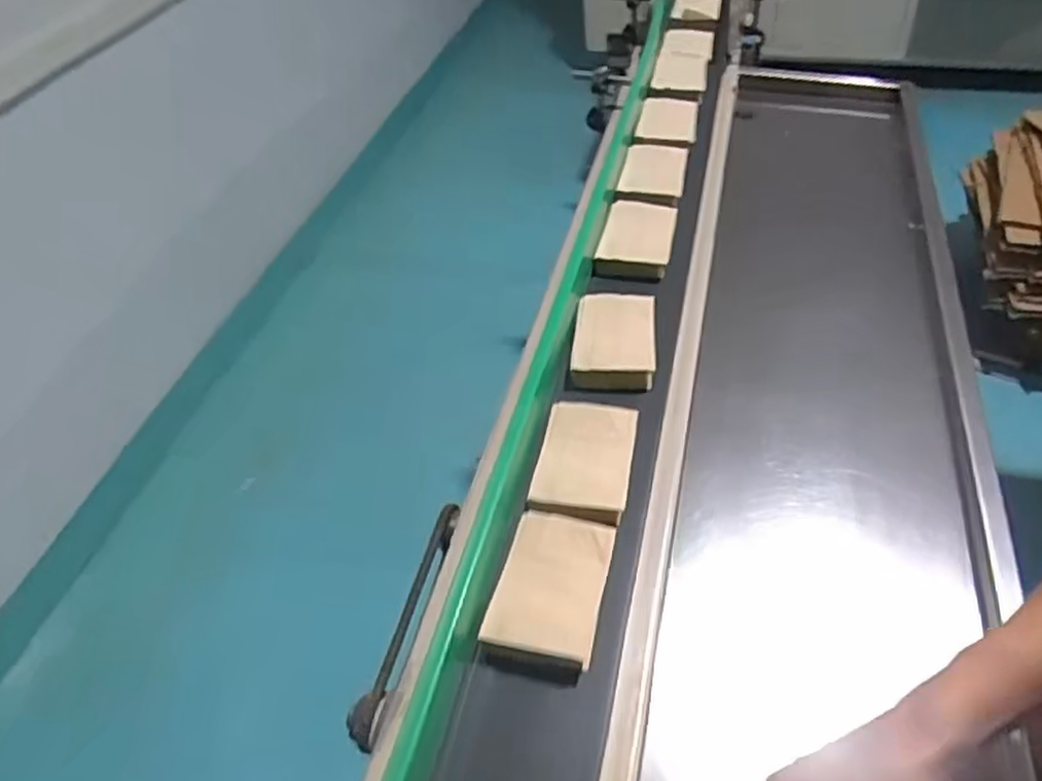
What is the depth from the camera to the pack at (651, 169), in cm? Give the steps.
Edge pixels: (620, 172), (685, 172)
True span across the line of sight ≈ 7.8 cm
Apparent span = 685 - 620 = 65 px
Focal length ≈ 730 px
Depth = focal length × true span / apparent span = 730 × 7.8 / 65 = 87.6 cm
